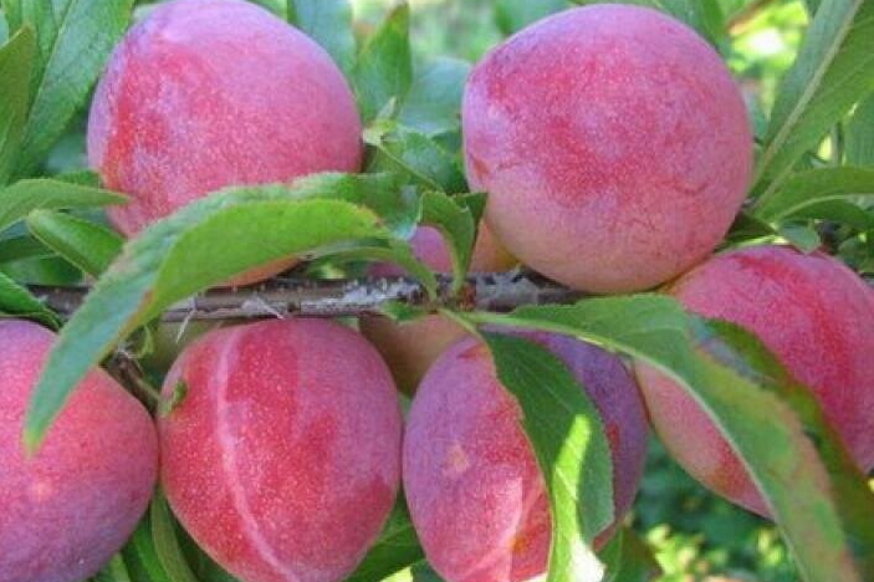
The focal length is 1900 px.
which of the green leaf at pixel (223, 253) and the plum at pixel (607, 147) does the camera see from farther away plum
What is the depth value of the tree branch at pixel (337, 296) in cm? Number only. 34.7
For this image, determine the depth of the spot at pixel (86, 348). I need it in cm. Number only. 26.1
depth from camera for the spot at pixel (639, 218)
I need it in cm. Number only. 32.5
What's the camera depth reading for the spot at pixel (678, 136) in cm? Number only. 32.2
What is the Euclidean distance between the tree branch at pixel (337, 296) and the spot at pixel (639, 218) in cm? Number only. 5.8
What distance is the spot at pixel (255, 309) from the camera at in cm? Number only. 34.5
